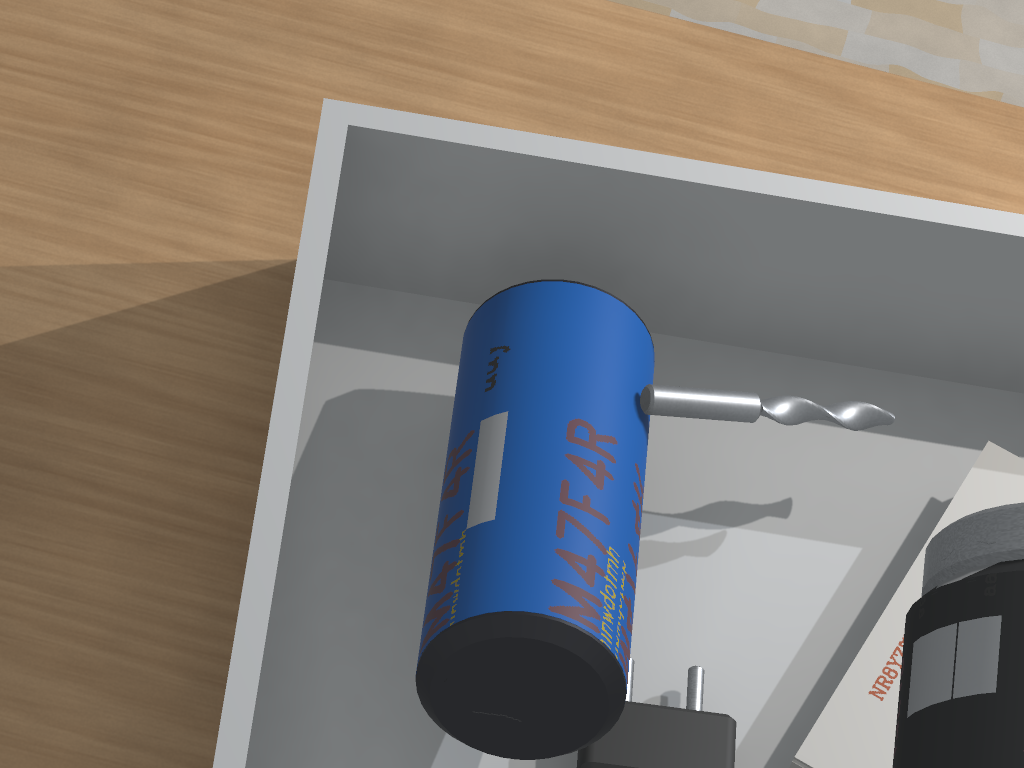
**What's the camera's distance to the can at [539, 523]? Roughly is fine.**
approximately 95 cm

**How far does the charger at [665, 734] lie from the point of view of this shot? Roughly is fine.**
approximately 98 cm

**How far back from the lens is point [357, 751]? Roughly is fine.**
approximately 98 cm

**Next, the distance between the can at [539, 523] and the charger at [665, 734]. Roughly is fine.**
approximately 8 cm

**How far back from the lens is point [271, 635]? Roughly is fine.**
approximately 100 cm

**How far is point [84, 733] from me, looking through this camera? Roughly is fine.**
approximately 98 cm

